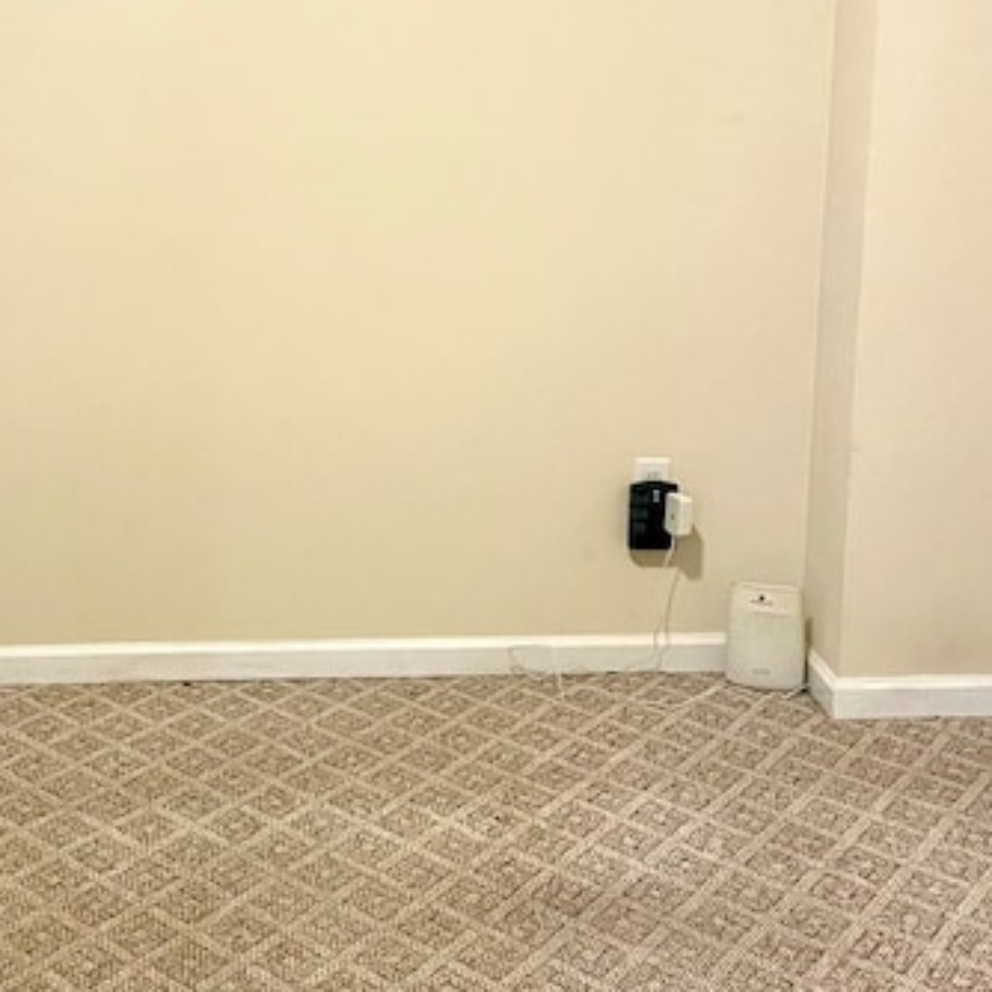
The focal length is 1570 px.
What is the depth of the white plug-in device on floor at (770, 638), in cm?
344.1
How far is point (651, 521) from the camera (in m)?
3.453
